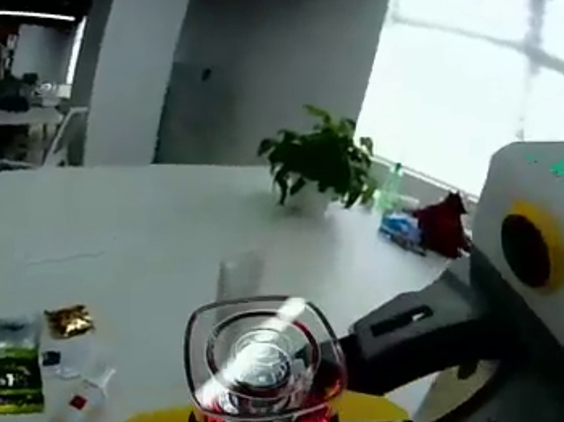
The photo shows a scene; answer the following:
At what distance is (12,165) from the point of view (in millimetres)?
1362

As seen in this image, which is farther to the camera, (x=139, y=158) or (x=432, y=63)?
(x=139, y=158)

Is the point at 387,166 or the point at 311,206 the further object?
the point at 387,166

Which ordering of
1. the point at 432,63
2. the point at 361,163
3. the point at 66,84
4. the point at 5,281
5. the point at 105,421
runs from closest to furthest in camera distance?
the point at 105,421 → the point at 5,281 → the point at 361,163 → the point at 432,63 → the point at 66,84

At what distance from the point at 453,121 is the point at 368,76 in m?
0.737

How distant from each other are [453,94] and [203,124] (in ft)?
8.005

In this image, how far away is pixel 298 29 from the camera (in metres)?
2.736

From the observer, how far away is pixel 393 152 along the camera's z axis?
8.031 ft

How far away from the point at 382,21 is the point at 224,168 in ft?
6.117

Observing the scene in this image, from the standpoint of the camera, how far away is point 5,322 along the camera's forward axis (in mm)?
317

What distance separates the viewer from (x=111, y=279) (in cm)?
49.9

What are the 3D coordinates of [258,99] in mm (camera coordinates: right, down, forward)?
(-206, -1039, 3039)

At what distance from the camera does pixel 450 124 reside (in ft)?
7.126

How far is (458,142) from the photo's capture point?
7.060 feet

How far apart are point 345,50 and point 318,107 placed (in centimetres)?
53.4

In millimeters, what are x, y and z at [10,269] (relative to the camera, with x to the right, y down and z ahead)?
(-444, 87, 424)

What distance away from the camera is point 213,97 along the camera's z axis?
3.345 m

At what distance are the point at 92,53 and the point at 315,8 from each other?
193.6cm

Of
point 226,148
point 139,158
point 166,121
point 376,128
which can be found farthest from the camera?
point 166,121

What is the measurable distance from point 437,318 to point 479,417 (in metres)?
0.047

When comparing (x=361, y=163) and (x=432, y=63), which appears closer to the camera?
(x=361, y=163)

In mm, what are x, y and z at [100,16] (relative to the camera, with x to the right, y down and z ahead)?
(-1491, -1695, 2260)

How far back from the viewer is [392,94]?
94.49 inches
